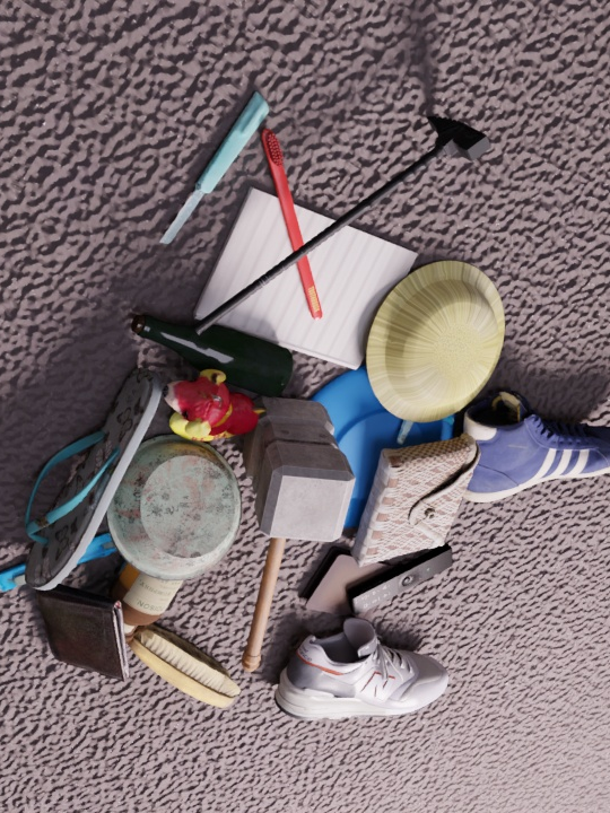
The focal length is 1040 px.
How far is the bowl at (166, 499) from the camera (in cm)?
109.4
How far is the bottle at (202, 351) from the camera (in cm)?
104.9
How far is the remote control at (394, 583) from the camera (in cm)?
131.8
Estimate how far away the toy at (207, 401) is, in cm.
105.6
